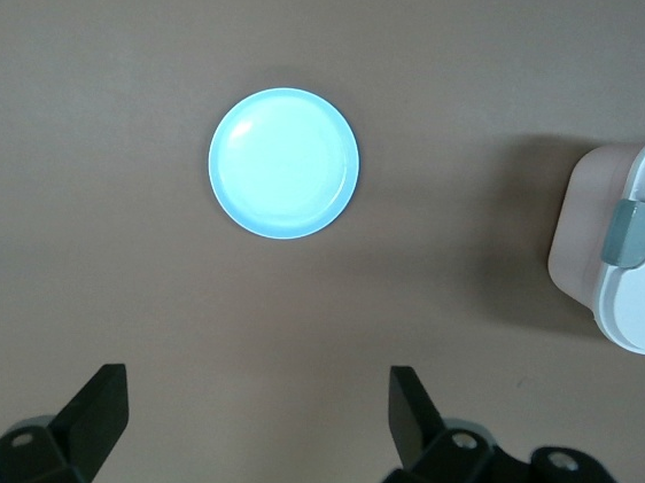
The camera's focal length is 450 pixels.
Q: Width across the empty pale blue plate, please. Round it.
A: 19cm
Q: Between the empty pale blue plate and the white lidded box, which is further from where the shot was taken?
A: the empty pale blue plate
